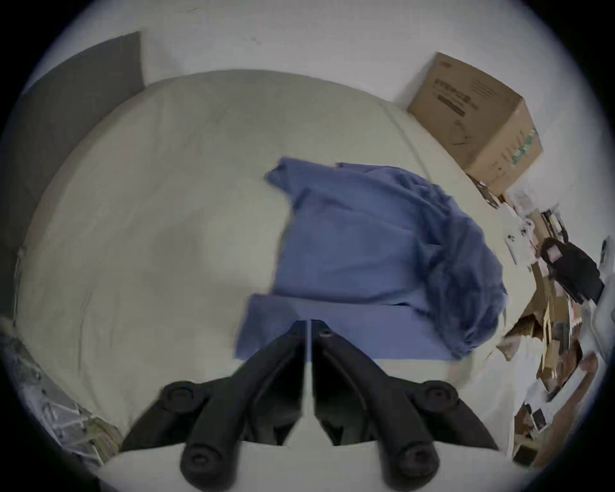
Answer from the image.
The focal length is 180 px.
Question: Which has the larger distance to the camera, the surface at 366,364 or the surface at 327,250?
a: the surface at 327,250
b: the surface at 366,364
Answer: a

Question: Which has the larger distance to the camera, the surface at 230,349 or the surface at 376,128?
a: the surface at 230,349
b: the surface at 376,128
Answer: b

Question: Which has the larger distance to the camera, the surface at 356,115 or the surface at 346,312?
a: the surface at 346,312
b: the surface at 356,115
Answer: b

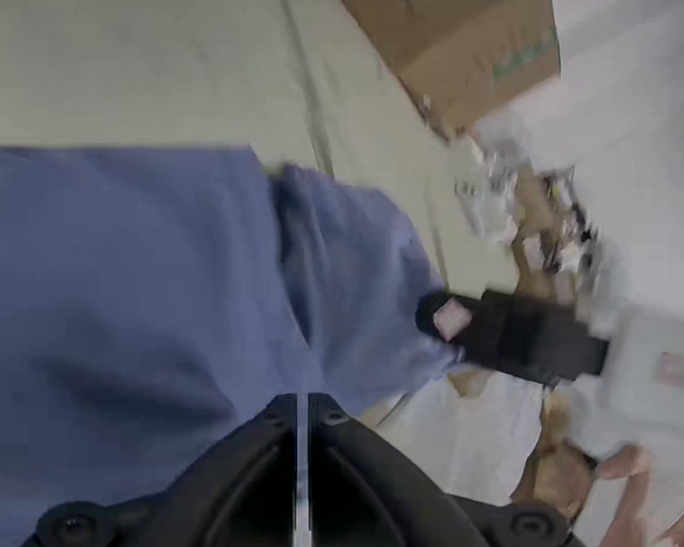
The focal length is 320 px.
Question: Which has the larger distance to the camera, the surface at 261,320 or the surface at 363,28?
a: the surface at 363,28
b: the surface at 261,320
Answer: a

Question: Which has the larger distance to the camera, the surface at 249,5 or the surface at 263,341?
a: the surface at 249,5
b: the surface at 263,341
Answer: a

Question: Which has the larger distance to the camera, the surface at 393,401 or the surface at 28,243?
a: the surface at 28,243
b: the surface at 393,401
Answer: b

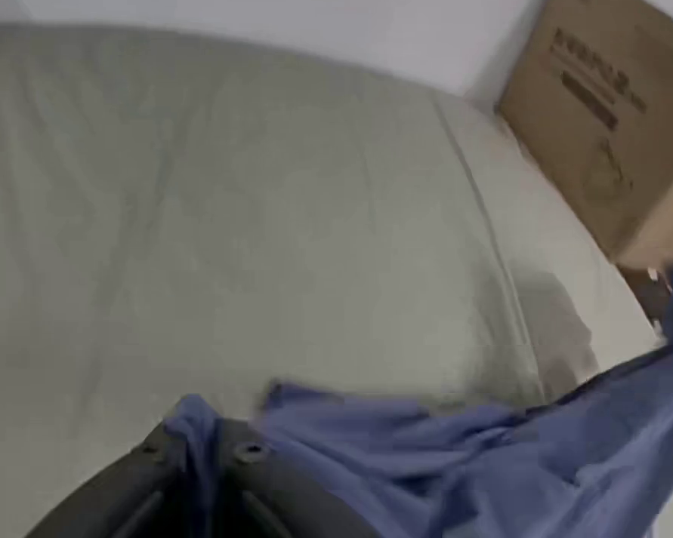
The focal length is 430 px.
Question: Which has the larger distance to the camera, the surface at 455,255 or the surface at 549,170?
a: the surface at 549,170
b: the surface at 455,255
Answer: a

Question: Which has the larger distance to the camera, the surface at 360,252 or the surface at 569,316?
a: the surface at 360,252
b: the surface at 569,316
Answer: b

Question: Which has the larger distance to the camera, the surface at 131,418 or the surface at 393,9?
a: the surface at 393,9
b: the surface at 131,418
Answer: a

